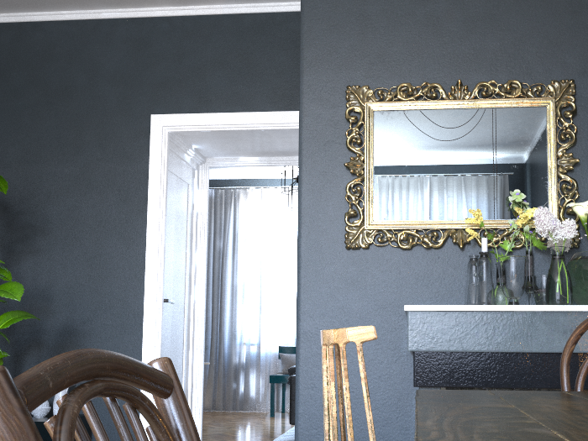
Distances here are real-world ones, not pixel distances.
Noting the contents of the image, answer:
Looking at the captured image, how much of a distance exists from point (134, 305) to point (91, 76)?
1536 mm

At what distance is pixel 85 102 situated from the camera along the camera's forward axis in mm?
5002

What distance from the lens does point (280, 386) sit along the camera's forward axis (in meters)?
8.98

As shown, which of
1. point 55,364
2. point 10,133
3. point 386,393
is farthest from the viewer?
point 10,133

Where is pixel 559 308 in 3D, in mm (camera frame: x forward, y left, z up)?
(2630, -962, -318)

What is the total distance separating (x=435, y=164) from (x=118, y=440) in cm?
266

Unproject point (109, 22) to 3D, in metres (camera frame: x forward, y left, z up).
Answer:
(5.07, 1.21, 1.30)

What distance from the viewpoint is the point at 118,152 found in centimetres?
491

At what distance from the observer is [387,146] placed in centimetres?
344

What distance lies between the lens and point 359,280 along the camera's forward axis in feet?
11.1

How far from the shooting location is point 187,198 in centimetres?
554

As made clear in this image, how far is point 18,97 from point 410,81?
2846 mm

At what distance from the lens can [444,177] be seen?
3.37 m

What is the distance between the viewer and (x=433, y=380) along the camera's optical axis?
2.69m

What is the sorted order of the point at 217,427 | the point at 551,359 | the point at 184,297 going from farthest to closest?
the point at 217,427 > the point at 184,297 > the point at 551,359

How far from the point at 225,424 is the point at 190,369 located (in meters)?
2.35

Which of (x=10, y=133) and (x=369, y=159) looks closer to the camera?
(x=369, y=159)

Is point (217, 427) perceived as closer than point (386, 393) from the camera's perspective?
No

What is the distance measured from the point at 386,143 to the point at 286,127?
140 centimetres

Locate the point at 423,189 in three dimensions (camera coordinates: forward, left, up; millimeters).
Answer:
(3380, -592, 142)

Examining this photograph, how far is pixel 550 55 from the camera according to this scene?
341 centimetres

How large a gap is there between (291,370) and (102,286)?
7.61 ft
